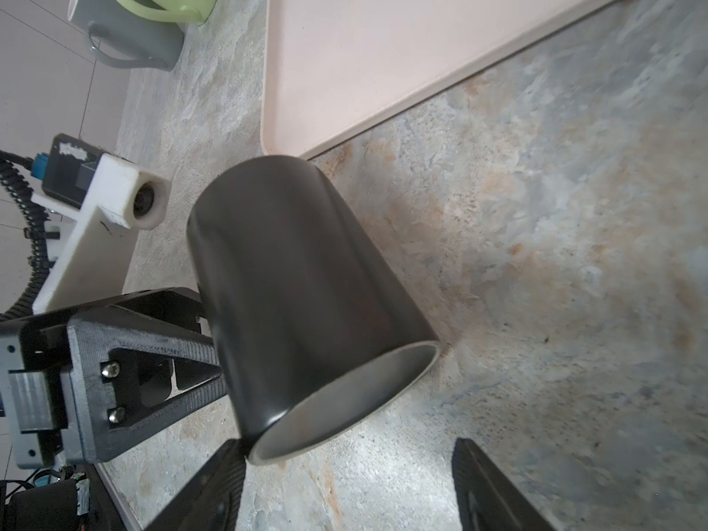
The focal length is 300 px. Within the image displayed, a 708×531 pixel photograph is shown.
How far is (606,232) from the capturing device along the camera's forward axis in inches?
4.42

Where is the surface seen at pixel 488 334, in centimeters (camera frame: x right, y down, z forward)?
(5.8, 2.8, 12.9)

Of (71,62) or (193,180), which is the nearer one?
(193,180)

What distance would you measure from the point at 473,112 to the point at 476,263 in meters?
0.072

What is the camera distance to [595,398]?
0.343 feet

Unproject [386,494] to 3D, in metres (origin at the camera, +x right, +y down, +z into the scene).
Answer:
(0.016, 0.105, 0.141)

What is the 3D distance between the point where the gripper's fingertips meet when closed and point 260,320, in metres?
0.049

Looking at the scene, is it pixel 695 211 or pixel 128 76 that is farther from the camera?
pixel 128 76

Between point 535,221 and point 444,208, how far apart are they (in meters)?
0.041

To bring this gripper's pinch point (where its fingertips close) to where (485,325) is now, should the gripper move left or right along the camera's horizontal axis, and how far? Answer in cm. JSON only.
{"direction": "right", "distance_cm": 5.9}

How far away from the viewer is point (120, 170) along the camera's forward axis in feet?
0.542

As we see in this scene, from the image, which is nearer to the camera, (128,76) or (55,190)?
(55,190)

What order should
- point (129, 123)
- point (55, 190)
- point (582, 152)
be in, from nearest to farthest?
1. point (582, 152)
2. point (55, 190)
3. point (129, 123)

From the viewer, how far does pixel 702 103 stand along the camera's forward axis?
0.105m

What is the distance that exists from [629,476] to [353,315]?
10.3 centimetres

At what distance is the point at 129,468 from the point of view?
313 millimetres

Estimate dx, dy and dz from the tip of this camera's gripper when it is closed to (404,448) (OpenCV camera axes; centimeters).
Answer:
(2.5, 2.7, 4.8)

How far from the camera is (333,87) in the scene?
0.216m

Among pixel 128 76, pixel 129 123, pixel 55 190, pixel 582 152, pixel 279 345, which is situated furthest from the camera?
pixel 128 76

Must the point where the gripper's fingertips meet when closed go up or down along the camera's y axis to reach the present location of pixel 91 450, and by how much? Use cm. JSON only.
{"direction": "down", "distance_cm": 3.0}

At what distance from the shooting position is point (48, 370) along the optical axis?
0.137 metres

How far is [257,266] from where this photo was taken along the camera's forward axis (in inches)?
4.25

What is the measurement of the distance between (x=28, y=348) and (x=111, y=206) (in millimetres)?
76

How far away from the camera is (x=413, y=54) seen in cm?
17.9

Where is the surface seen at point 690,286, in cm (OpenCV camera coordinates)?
(10.8, 0.6, 9.7)

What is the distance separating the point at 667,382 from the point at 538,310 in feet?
0.132

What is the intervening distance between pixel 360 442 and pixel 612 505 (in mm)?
102
